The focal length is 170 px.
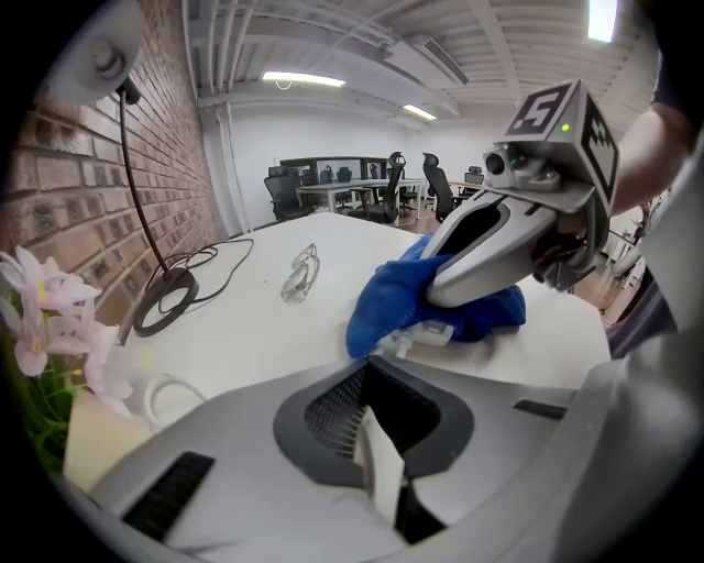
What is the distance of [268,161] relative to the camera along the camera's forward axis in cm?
263.4

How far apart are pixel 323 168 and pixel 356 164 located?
0.922m

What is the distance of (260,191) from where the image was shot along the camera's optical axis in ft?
9.108

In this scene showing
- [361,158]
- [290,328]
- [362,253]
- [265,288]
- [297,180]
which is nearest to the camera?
[290,328]

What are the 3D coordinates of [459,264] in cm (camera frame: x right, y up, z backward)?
(6.1, 0.6, -10.0)

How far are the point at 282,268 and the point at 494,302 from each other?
293 mm

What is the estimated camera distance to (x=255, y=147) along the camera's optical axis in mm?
2351

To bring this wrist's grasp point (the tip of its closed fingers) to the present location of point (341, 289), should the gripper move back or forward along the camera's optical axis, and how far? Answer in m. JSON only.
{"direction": "forward", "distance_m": 0.101}

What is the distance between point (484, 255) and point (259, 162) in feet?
12.757

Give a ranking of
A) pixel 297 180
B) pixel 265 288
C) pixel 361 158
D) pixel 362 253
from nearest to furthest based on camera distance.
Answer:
pixel 265 288
pixel 362 253
pixel 297 180
pixel 361 158

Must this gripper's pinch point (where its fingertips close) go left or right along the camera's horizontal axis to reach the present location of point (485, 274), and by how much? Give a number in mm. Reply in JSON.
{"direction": "right", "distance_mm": 64}

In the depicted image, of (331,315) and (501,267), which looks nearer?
(501,267)

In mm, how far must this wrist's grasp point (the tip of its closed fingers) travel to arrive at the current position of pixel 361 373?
22

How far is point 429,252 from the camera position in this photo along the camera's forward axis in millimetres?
138

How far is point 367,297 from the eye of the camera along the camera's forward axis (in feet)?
0.373

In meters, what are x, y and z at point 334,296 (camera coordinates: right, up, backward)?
(-0.038, -0.028, -0.200)

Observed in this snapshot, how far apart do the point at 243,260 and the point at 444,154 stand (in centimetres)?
521.6

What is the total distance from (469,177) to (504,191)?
166.76 inches

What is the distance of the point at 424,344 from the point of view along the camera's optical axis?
138 mm

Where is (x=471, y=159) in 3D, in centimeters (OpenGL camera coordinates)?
(264.3, 285.1, -323.4)

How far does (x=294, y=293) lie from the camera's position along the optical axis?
7.64 inches

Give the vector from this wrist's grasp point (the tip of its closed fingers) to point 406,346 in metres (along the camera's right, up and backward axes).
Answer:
(0.026, -0.007, -0.017)

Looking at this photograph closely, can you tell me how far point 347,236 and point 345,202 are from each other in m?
3.666

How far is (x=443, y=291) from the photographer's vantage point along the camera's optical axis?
0.102 m

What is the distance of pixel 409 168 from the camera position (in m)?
4.265

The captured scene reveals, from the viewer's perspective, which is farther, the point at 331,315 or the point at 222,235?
the point at 222,235

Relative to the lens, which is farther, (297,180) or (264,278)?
(297,180)
